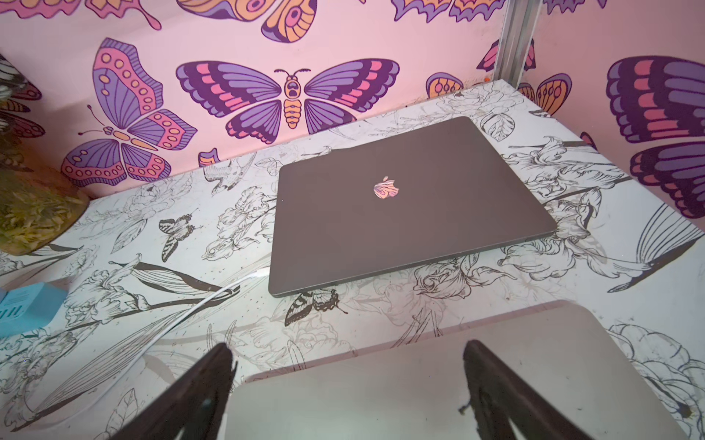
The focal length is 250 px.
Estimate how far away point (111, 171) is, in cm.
51.7
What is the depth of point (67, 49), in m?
0.376
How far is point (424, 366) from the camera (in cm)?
19.7
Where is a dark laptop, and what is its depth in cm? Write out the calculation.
Position in the image: (412, 199)
Opposite edges: (273, 229), (515, 174)
Size in the image = √((515 - 273)² + (229 - 174)²) = 248 px
Real size ≈ 30.3 cm
Depth = focal length · real size / size in the image = 250 · 30.3 / 248 = 30.5 cm
